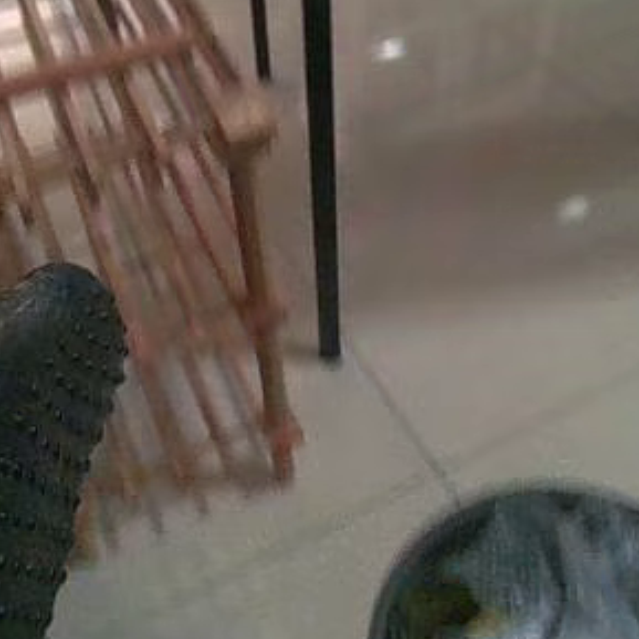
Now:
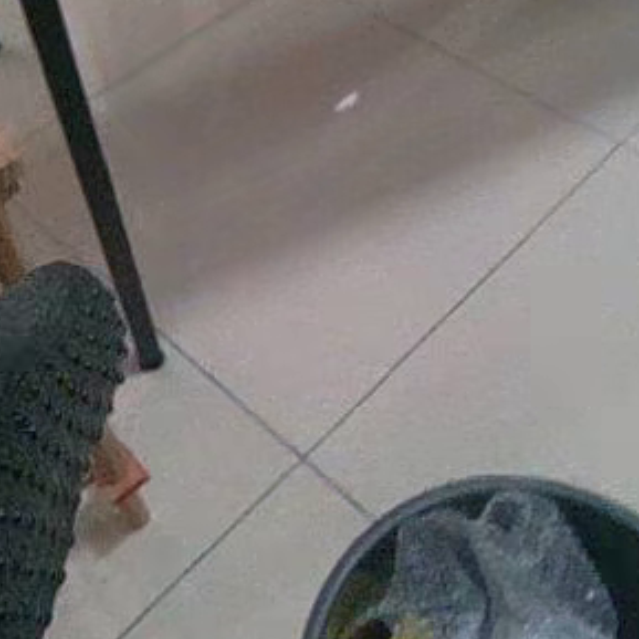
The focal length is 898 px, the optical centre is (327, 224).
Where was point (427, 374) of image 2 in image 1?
[574, 433]
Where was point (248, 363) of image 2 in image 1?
[414, 381]
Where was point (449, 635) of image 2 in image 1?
[522, 619]
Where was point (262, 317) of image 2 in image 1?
[436, 345]
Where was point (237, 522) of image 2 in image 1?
[369, 508]
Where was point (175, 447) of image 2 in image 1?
[333, 432]
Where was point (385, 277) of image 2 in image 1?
[557, 340]
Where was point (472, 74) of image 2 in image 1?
out of view
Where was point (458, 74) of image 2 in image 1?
out of view
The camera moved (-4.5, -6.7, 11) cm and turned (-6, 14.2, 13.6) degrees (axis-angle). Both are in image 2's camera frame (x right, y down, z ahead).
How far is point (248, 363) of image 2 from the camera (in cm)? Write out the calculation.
Match in image 1: (414, 381)
Lens distortion: small
Corrected for the turn = (414, 381) rotated by (6, -14.2, -13.6) degrees = (216, 288)
Disparity in y = 288 - 363 = -75 px
Pixels from centre = 288 - 224 = 64 px
Depth = (focal length * move down - pixels from centre * move ahead) / disparity = (898 * (-6.7) - 64 * 11) / (-75) = (-6016.6 - 704) / (-75) = -6720.6 / (-75) = 89.6 cm
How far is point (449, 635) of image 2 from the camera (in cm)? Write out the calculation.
Match in image 1: (522, 619)
Lens distortion: small
Corrected for the turn = (522, 619) rotated by (6, -14.2, -13.6) degrees = (366, 474)
Disparity in y = 474 - 635 = -161 px
Pixels from centre = 474 - 224 = 250 px
Depth = (focal length * move down - pixels from centre * move ahead) / disparity = (898 * (-6.7) - 250 * 11) / (-161) = (-6016.6 - 2750) / (-161) = -8766.6 / (-161) = 54.5 cm
